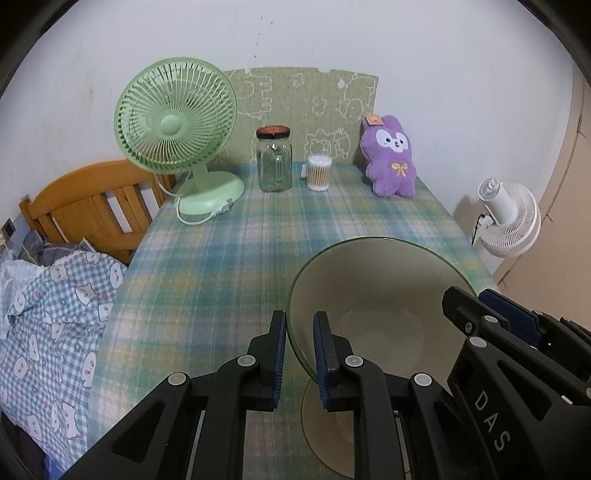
the checked tablecloth at column 229, row 266 to the spot at pixel column 310, row 73 straight line - 0.48 metres.
camera depth of the spot at pixel column 426, row 273 - 0.15 metres.
true distance the spot at pixel column 426, row 273 to the spot at pixel column 192, row 103 - 0.36 metres.
the checked tablecloth at column 229, row 266 depth value - 0.35 metres.
the spot at pixel column 330, row 141 distance from viewpoint - 0.55 metres.
the spot at pixel column 463, row 321 depth (from camera) - 0.09 metres.
the spot at pixel column 192, row 103 observed depth - 0.25 metres.
